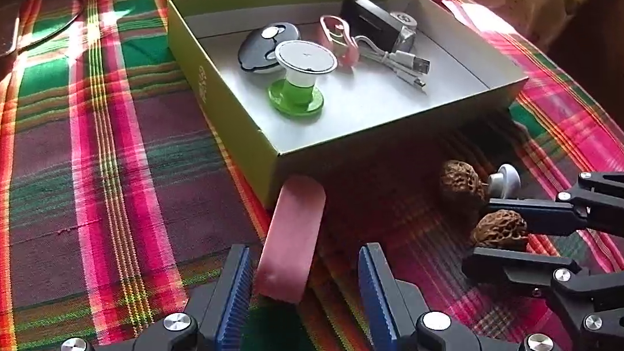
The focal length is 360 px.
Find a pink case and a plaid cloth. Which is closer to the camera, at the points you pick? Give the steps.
Pink case: at (283, 269), depth ≈ 11.6 cm
Plaid cloth: at (79, 194), depth ≈ 13.8 cm
Compare the depths: 11.6 < 13.8
Closer to the camera: pink case
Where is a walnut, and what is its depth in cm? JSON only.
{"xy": [504, 230], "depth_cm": 14.4}
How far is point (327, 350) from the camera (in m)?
0.120
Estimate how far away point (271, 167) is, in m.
0.134
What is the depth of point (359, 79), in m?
0.239
